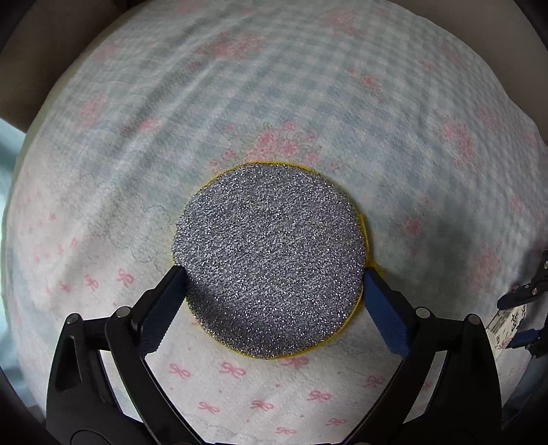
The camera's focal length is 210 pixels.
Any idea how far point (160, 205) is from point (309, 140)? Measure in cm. It comes to 10.1cm.
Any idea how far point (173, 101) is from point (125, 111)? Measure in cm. It comes to 5.4cm.
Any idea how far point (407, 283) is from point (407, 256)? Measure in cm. It comes to 1.7cm.
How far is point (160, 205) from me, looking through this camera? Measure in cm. I'd estimate 12.0cm.
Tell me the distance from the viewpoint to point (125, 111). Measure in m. I'd estimate 0.138m.
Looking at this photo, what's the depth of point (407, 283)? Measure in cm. It's roughly 10.4cm from the lens.
